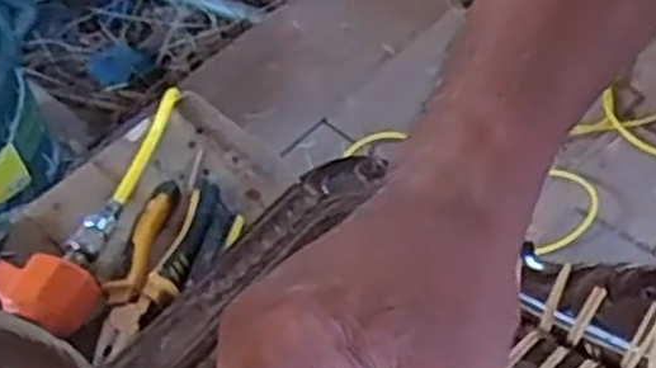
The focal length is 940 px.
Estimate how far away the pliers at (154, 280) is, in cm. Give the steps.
Opposite edges: (215, 184), (99, 363)
Physical size across the line of sight: about 15.2 cm
Size in the image = sqrt((215 - 99)^2 + (363 - 184)^2) = 213 px
Distance = focal length * physical size / size in the image = 940 * 15.2 / 213 = 67.1 cm
